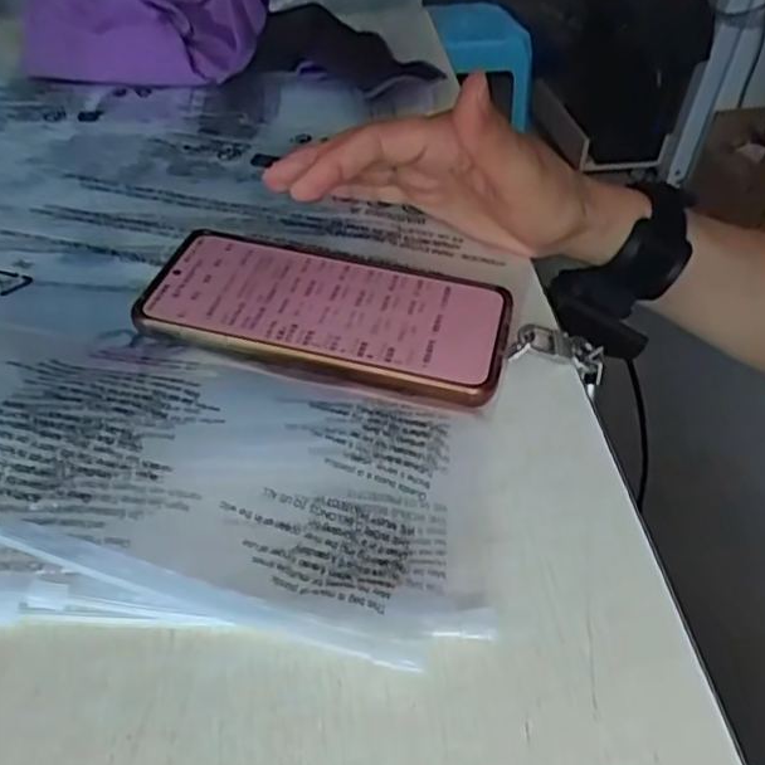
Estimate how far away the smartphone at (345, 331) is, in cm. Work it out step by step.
Opposite edges: (153, 279), (504, 353)
Physical size parallel to the image plane ≈ 16.4 cm
Apparent size = √((504 − 153)² + (353 − 279)²) = 359 px
Focal length ≈ 720 px
Depth = focal length × physical size ÷ apparent size = 720 × 16.4 ÷ 359 = 32.9 cm
